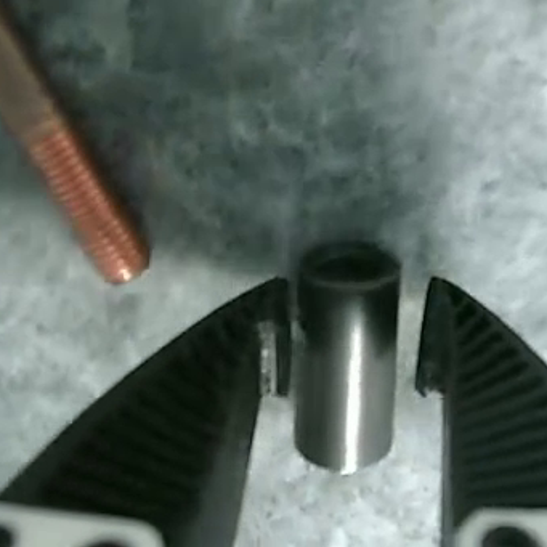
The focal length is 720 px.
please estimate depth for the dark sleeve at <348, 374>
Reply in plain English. The camera is 4 in from the dark sleeve at <348, 374>.
